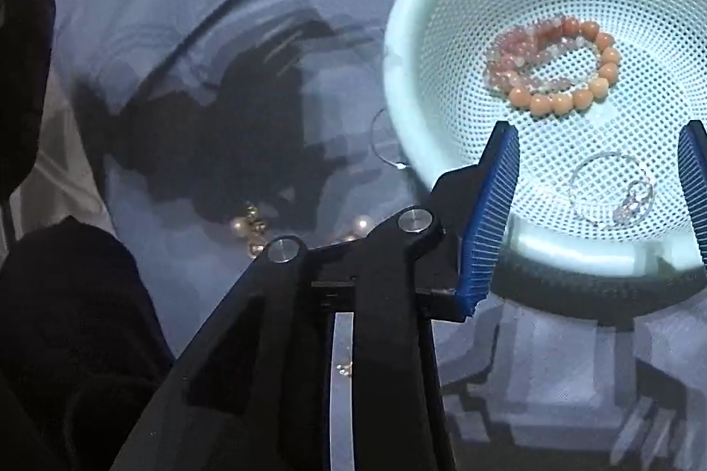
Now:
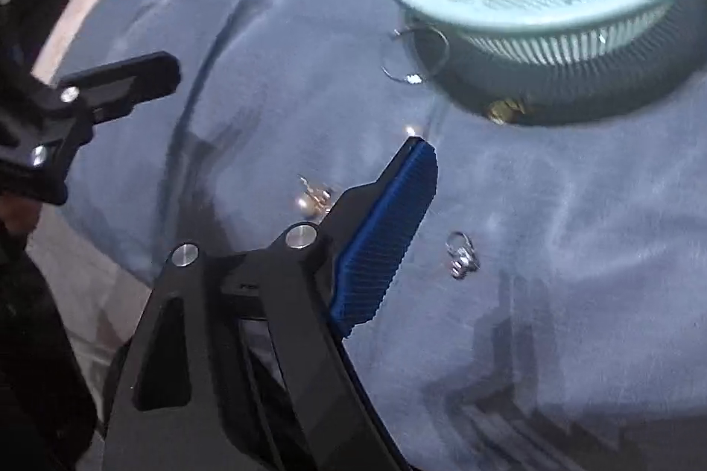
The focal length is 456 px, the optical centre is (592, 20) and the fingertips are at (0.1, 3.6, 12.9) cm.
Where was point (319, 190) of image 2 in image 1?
[259, 223]
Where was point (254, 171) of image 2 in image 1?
[212, 164]
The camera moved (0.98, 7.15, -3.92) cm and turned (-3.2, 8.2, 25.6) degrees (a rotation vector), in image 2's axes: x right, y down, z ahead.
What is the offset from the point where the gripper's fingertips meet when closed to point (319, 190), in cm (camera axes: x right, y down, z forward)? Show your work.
In image 1: (259, 223)
Lens distortion: too large to triangulate
Depth by eye ~ 19.4 cm
Right of the camera ~ -14.2 cm
Down from the camera ~ 8.8 cm
Offset = (right, down, depth) - fingertips = (-14.2, 8.8, 19.4) - (0.1, 3.6, 12.9) = (-14.3, 5.2, 6.5) cm
Is that point where the fingertips would close? no
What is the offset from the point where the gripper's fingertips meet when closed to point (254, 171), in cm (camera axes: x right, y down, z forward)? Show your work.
In image 1: (212, 164)
Lens distortion: too large to triangulate
Depth by eye ~ 20.1 cm
Right of the camera ~ -19.7 cm
Down from the camera ~ 8.8 cm
Offset = (right, down, depth) - fingertips = (-19.7, 8.8, 20.1) - (0.1, 3.6, 12.9) = (-19.8, 5.2, 7.2) cm
Is that point where the fingertips would close? no
